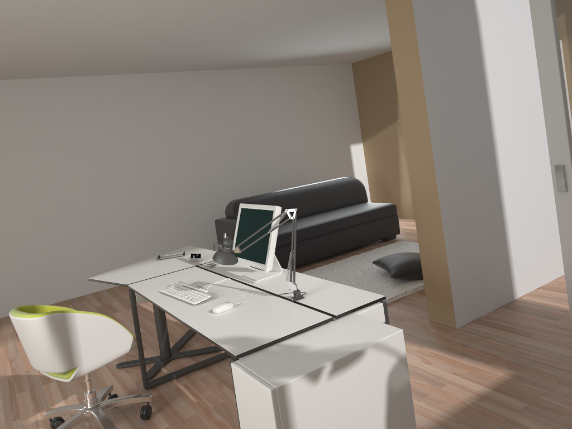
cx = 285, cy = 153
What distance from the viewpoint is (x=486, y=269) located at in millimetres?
3696

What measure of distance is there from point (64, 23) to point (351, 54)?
449cm

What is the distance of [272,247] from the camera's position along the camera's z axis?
2792 millimetres

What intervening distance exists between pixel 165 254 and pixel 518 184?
293 cm

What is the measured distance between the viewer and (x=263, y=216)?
2.92m

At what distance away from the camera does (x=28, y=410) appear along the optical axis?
3.17m

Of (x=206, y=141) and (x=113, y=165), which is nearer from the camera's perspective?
(x=113, y=165)

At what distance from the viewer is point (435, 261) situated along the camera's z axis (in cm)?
356

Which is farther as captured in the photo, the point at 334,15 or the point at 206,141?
the point at 206,141

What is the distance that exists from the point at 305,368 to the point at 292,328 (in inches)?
13.7

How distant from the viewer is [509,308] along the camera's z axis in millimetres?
3710

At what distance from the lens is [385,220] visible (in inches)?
251

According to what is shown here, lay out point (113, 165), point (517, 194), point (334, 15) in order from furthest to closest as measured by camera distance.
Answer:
point (113, 165) → point (334, 15) → point (517, 194)

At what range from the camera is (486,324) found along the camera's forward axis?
11.4 feet

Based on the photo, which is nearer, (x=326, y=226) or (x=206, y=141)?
(x=326, y=226)

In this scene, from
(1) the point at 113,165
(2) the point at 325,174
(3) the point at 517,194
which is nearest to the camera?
(3) the point at 517,194

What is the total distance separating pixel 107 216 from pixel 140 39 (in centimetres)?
250

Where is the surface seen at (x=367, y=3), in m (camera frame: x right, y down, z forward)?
(0.74, -1.37, 4.48)

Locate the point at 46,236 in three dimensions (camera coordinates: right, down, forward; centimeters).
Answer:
(-278, 96, 571)

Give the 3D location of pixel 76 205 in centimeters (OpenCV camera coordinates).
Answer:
(-252, 63, 590)

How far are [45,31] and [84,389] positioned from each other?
8.86ft

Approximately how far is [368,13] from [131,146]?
339 centimetres

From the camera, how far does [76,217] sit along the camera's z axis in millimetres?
5899
